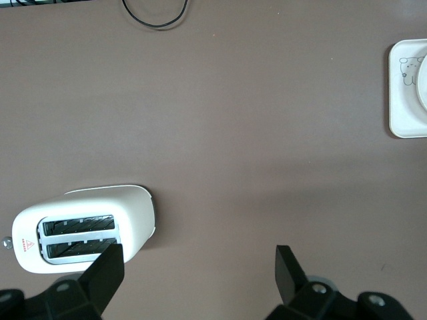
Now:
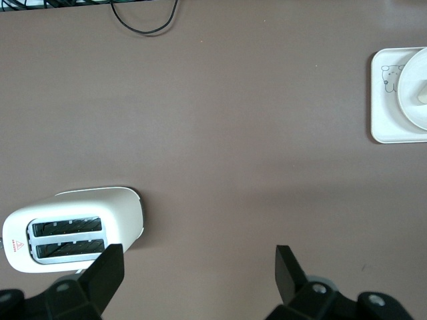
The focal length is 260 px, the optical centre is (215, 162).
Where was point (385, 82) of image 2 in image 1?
[404, 75]
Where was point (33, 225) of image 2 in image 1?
[44, 223]
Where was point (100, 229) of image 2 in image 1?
[112, 227]
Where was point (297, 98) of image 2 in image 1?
[313, 92]
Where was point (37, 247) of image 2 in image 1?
[48, 246]
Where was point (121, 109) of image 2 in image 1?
[131, 105]
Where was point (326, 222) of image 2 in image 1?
[343, 220]
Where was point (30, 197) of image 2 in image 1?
[38, 196]
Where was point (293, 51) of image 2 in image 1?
[308, 44]
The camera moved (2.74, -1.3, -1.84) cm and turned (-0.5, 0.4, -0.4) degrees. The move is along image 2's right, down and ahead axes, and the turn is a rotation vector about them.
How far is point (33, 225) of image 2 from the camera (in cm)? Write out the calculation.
Match in image 1: (44, 223)
Lens distortion: small
With the camera's turn undone = (44, 223) rotated by (0.5, -0.4, 0.4) degrees = (41, 220)
Disparity in x = 41 − 33 = 8 px, too small to triangulate
Depth by eye ≈ 48.4 cm
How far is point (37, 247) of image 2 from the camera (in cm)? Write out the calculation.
Match in image 1: (48, 246)
Lens distortion: small
With the camera's turn undone = (48, 246) rotated by (0.5, -0.4, 0.4) degrees = (45, 243)
Disparity in x = 45 − 37 = 8 px, too small to triangulate
Depth by eye ≈ 48.8 cm
